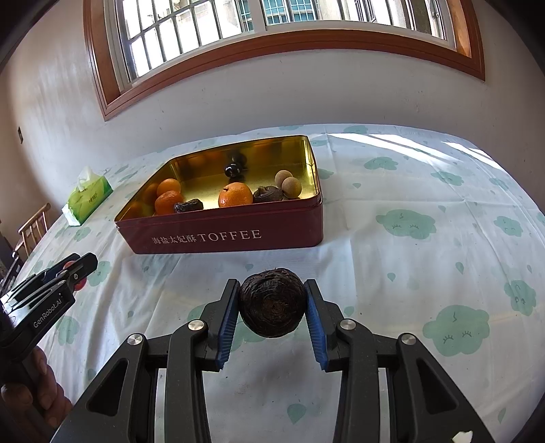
(1) Report the depth value at the spot at (316, 120). (in mm)
Solution: 566
(2) Checking: how far is the spot at (392, 94) from my camera right now in mm?
Solution: 442
(3) How far is the spot at (392, 94) away from the spot at (252, 81) in mm?
Solution: 426
(4) Depth difference? the spot at (252, 81) vs. the spot at (219, 183). (in mm)
Solution: 199
(5) What is the direct line distance between the spot at (414, 83) and the spot at (314, 246) in mm?
Solution: 631
(6) please estimate depth for the spot at (111, 309)
(in mm)
Solution: 165
